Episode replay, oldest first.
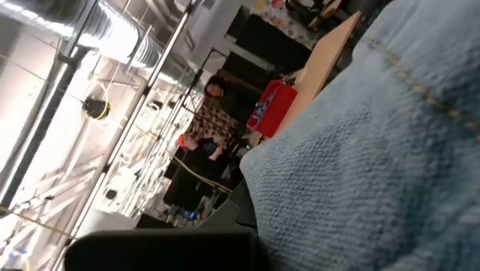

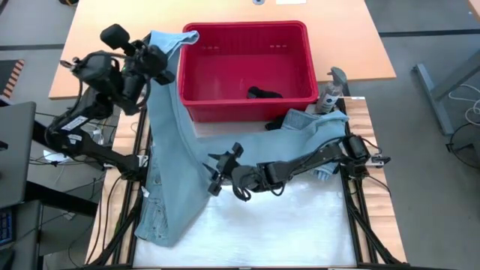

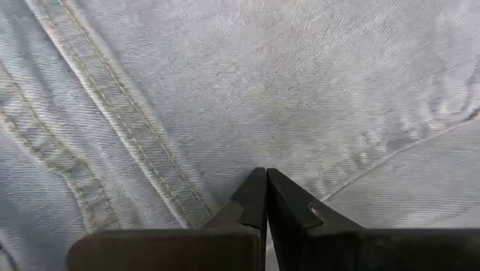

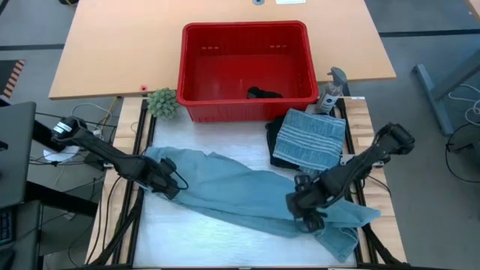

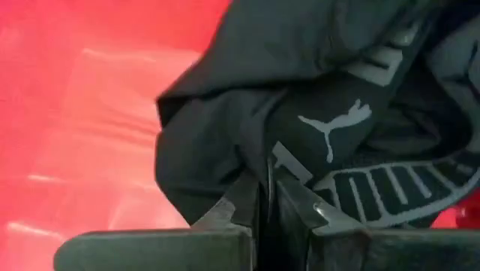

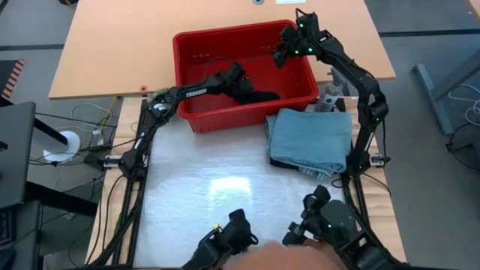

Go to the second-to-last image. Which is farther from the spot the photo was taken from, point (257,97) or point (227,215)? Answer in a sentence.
Of point (257,97) and point (227,215), the one sitting further away is point (257,97).
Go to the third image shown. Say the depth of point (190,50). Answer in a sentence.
The z-distance from the camera to point (190,50) is 105 mm.
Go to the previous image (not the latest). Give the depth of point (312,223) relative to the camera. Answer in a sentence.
The estimated depth of point (312,223) from the camera is 60 mm.
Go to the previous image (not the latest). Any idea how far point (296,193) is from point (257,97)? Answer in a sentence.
The 3D distance between point (296,193) and point (257,97) comes to 49 mm.
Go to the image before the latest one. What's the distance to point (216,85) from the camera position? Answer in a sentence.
Point (216,85) lies at roughly 113 mm from the camera.
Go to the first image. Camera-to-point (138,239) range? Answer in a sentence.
The camera sees point (138,239) at a depth of 36 mm.
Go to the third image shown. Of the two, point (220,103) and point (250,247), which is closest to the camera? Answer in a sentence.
Between point (220,103) and point (250,247), the one that comes first in depth is point (250,247).
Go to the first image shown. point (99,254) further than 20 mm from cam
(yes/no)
yes
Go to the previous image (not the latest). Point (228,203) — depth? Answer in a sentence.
The camera sees point (228,203) at a depth of 72 mm.
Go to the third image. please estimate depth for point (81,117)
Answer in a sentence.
The scene depth at point (81,117) is 97 mm.
